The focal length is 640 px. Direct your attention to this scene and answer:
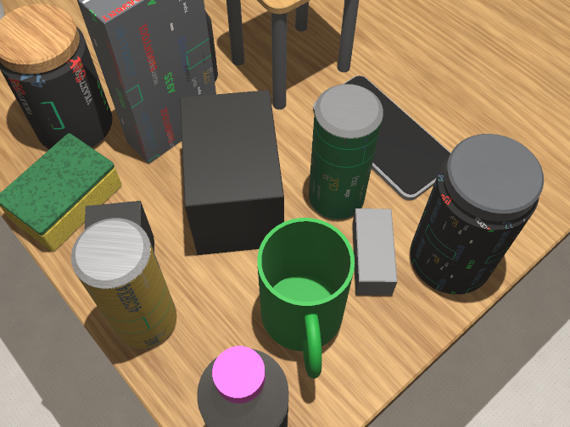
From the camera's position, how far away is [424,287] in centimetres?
56.3

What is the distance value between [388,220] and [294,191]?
3.91 inches

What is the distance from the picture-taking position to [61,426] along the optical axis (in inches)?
50.00

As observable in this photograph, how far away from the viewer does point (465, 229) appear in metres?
0.461

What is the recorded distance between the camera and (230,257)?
577mm

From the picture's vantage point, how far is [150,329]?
19.66 inches

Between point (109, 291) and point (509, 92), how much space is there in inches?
18.37

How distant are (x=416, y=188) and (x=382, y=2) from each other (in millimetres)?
260

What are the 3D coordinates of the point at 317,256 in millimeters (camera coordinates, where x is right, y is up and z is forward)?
(27, -35, 526)

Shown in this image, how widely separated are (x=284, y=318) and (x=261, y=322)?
0.074 meters

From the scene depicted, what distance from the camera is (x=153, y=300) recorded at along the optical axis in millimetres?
469

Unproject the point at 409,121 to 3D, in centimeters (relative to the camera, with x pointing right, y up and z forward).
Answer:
(12.5, 9.2, 64.4)

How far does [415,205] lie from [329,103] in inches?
6.36

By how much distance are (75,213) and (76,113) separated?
92 mm

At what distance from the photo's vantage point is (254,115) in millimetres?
546

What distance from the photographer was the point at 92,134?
2.021 ft

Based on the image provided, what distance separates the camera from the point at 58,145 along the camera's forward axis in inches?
23.24

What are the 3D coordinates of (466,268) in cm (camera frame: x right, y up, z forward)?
(14.4, -4.3, 50.7)
